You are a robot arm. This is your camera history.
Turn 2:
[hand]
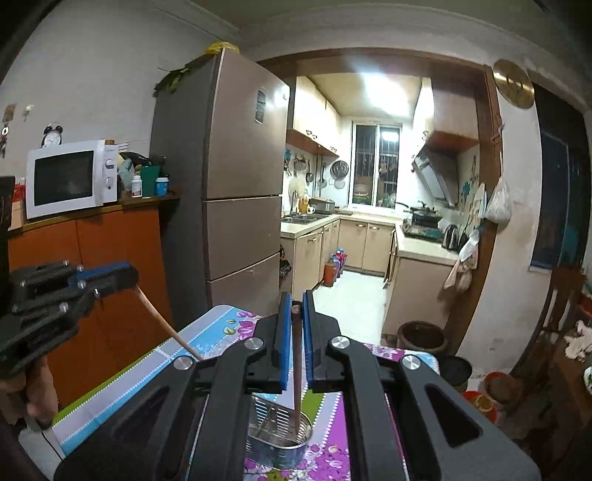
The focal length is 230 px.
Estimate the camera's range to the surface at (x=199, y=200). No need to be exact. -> Its depth is about 865 mm.
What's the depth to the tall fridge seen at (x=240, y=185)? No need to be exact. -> 988 mm from the camera.
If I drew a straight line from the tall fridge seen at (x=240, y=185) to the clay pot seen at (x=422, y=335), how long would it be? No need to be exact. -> About 1557 mm apart.
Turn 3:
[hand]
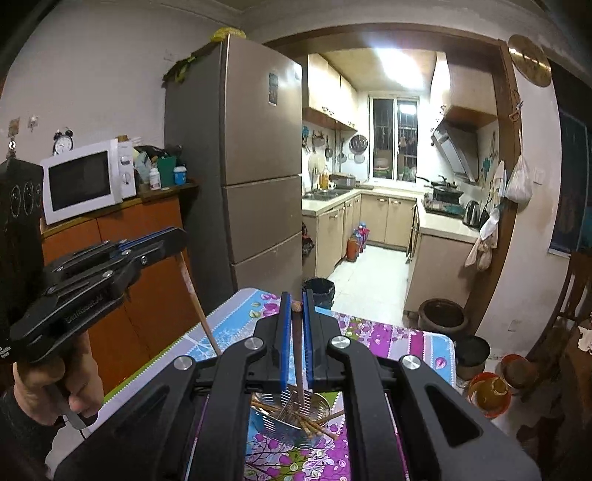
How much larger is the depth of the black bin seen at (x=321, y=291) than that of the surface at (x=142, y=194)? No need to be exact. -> 1055 mm, approximately.
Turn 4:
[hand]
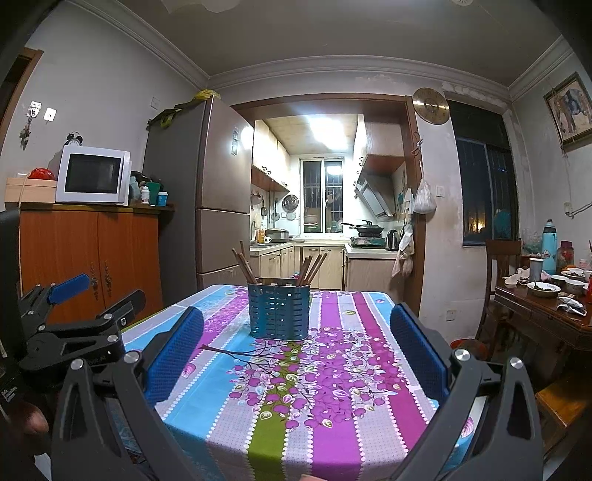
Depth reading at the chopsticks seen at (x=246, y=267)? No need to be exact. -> Close to 494 mm.
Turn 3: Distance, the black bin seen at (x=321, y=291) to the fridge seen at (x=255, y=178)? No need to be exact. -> ~1132 mm
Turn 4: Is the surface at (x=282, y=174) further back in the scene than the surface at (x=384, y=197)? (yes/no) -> Yes.
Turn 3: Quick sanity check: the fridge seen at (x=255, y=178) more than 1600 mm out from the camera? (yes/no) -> No.
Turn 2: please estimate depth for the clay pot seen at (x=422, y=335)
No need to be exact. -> About 1393 mm from the camera.
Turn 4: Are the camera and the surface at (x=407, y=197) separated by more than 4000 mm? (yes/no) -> No.
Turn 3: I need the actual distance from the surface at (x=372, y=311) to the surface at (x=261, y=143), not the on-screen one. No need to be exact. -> Roughly 1575 mm in a straight line.
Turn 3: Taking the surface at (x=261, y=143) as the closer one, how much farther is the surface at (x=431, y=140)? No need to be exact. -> The surface at (x=431, y=140) sits 1632 mm further back.
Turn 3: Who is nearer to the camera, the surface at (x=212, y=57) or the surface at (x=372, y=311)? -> The surface at (x=212, y=57), it seems.
